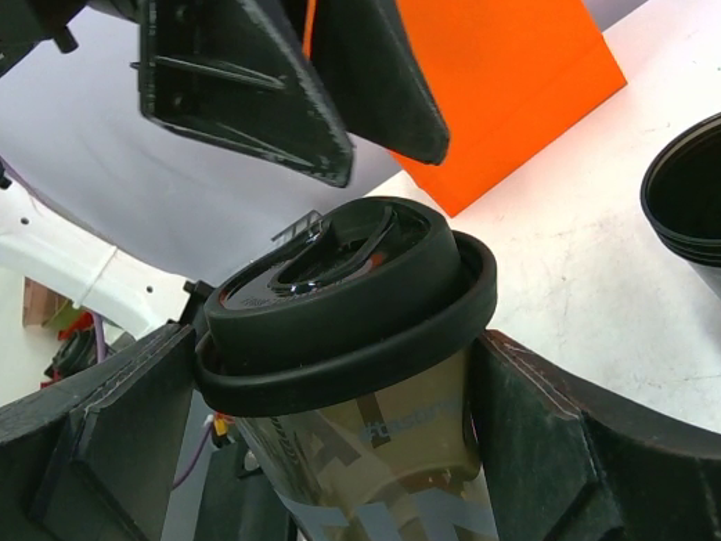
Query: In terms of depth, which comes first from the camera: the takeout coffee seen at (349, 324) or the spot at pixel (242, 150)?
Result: The takeout coffee seen at (349, 324) is in front.
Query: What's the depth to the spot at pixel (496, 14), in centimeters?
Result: Roughly 46.0 centimeters from the viewpoint.
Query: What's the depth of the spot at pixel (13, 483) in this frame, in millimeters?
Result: Depth: 69 millimeters.
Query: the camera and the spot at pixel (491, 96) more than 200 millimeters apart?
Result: yes
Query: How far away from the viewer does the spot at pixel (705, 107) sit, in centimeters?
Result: It's about 44.2 centimeters away.
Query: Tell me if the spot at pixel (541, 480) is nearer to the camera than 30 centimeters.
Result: yes
